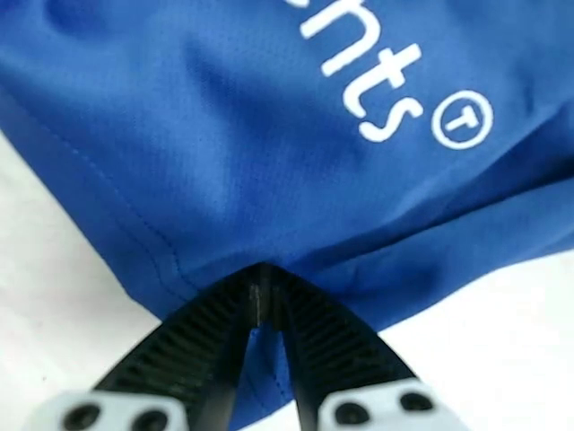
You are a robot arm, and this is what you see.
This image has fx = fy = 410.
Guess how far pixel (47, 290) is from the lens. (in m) The camera is 0.110 m from pixel (47, 290).
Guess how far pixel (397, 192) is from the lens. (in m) The camera is 0.116 m from pixel (397, 192).
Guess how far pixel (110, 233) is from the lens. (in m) The camera is 0.107 m from pixel (110, 233).
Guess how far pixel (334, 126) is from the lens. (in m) The camera is 0.108 m from pixel (334, 126).
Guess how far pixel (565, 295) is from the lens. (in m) The camera is 0.128 m from pixel (565, 295).
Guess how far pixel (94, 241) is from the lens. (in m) The camera is 0.107 m from pixel (94, 241).
